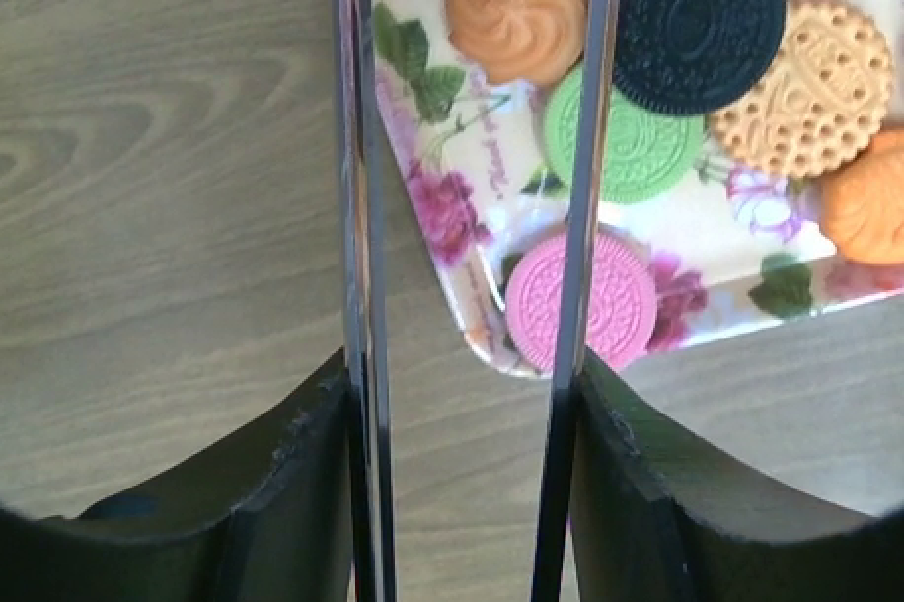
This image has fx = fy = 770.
Q1. Reading the image from its top edge downward, does the black cookie @ (699, 28) come before the pink cookie @ (620, 299)? Return JSON.
A1. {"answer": "yes"}

Q2. Would a line sliding down from the top of the photo reach the pink cookie @ (620, 299) before the black cookie @ (699, 28)? Return JSON.
A2. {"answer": "no"}

Q3. If this image were projected onto a see-through screen, is the black cookie @ (699, 28) on the right or left for viewers on the projector's side? Return JSON.
A3. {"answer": "right"}

